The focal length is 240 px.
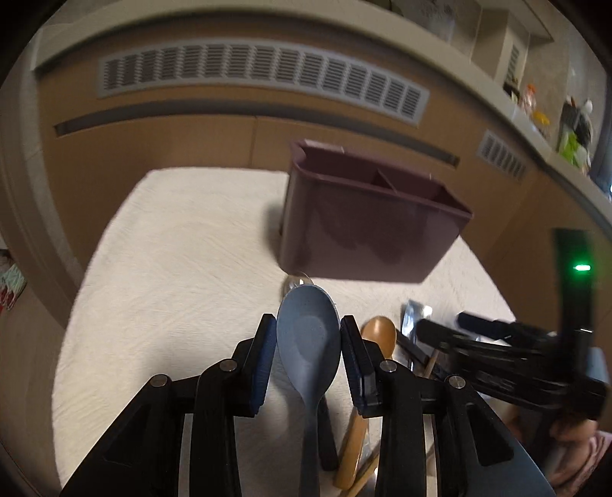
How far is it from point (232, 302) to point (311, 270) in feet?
0.261

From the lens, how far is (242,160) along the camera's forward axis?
14.67 inches

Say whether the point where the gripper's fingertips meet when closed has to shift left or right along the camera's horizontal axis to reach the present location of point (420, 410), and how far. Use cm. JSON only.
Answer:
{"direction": "right", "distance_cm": 3.5}

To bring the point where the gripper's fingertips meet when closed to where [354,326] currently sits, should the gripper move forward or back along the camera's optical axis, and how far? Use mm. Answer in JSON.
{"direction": "back", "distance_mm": 18}

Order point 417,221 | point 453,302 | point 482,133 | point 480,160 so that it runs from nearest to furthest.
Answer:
point 417,221 < point 453,302 < point 482,133 < point 480,160

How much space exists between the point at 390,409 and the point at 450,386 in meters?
0.023

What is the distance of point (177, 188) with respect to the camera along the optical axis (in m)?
0.292

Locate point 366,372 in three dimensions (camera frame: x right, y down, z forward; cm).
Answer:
(2.2, 4.3, 7.9)

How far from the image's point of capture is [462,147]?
40.1cm

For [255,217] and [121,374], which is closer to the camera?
[121,374]

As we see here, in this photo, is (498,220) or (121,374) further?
(498,220)

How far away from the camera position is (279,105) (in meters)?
0.319

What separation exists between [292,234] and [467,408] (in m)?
0.175

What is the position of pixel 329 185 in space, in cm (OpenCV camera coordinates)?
(1.6, -5.2, 16.1)

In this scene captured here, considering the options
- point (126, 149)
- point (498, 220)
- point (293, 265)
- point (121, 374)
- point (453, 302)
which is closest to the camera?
point (121, 374)

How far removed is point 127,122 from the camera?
0.862 ft

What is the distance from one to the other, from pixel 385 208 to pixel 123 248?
25.8cm

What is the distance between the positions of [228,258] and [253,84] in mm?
272

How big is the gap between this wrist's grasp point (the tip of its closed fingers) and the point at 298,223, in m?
0.085

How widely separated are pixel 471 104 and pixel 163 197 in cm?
59.3

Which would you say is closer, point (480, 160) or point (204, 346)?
point (204, 346)

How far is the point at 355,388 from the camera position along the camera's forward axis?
7.9 centimetres

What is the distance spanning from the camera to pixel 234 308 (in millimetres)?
187

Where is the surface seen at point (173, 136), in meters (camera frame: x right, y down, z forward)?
(-0.224, -0.205, 0.311)

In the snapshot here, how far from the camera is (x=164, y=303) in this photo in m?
0.171

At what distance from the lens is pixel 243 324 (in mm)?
179

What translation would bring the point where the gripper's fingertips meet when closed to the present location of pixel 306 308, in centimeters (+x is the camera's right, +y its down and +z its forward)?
(0.0, -0.7, -0.1)
